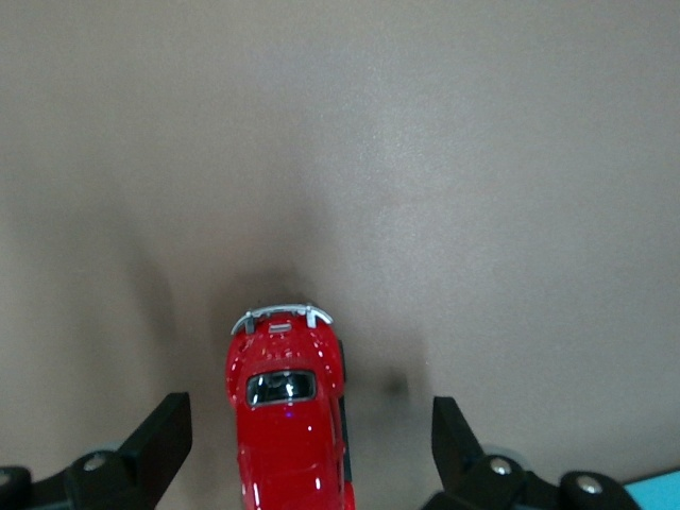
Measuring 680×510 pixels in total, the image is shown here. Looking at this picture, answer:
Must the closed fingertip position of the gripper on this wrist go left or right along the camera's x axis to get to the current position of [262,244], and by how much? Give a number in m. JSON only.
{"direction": "left", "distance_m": 0.023}

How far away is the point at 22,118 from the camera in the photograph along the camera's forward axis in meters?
0.16

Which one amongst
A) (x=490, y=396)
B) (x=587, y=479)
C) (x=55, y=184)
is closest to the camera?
(x=587, y=479)

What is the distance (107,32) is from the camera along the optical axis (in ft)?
0.53

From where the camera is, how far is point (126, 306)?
172 mm

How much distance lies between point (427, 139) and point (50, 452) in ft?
0.69

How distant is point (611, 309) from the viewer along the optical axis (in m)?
0.19

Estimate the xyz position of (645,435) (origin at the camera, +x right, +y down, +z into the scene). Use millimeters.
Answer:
(143, 84, 193)

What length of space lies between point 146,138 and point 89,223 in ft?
0.14

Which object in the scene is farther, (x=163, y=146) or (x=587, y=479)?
(x=163, y=146)

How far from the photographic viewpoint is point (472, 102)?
0.17 m

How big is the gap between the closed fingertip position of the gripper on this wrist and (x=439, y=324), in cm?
6.4

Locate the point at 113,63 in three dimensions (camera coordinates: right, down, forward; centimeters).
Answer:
(-9.2, -7.8, 16.3)

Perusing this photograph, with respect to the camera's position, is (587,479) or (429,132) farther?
(429,132)

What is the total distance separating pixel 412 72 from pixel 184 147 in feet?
0.33

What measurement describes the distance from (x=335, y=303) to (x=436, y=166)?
73mm

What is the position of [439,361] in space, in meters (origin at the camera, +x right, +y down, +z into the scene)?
(0.043, 0.047, 0.183)

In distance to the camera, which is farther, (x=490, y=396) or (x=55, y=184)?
(x=490, y=396)

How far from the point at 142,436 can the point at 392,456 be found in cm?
11.1

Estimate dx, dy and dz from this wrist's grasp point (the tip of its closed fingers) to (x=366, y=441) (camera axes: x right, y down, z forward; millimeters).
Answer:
(21, 23, 20)

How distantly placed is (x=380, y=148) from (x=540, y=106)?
7.2 centimetres

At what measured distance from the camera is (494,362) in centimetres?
18.5

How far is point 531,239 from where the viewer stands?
181 millimetres

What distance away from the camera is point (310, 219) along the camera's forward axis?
174 millimetres

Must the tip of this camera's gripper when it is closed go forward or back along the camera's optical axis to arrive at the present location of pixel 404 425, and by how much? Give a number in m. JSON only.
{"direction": "forward", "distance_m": 0.021}

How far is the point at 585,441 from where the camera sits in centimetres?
19.1

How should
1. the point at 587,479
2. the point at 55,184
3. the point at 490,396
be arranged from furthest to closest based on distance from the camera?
1. the point at 490,396
2. the point at 55,184
3. the point at 587,479
